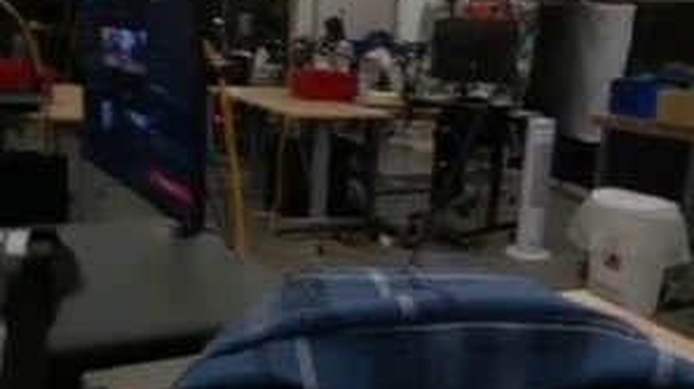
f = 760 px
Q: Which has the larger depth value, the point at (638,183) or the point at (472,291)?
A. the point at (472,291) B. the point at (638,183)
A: B.
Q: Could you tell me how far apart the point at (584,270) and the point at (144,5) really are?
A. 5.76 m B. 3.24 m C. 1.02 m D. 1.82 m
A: B.
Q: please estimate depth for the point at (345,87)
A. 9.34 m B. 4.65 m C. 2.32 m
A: B.
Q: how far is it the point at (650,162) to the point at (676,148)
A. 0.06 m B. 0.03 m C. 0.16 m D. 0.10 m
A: C.
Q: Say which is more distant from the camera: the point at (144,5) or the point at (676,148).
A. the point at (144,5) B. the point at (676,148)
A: B.
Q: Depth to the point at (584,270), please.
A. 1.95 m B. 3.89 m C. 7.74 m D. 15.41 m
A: B.
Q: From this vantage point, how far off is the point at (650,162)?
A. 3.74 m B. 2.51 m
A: A.
